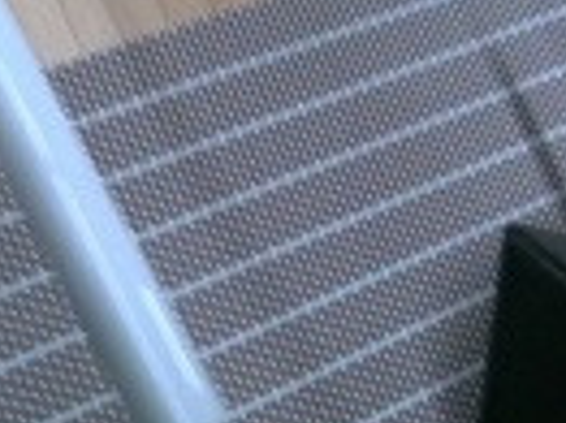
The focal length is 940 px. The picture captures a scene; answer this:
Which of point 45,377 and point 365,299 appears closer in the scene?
point 45,377

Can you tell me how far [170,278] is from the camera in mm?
182

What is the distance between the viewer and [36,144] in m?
0.08

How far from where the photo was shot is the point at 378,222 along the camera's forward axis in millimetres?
203

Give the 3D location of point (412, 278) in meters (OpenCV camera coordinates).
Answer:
(0.026, 0.014, 0.203)

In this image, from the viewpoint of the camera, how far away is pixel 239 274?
0.19 meters

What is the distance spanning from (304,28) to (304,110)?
1.9 cm

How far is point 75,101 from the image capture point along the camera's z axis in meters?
0.18

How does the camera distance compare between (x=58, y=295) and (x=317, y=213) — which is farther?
(x=317, y=213)

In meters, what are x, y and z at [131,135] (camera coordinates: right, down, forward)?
(-0.030, -0.015, 0.186)

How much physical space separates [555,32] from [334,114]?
62mm

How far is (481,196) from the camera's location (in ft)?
0.70

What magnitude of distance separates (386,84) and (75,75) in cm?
6.9

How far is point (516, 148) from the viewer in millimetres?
221

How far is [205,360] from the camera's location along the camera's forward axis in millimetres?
181
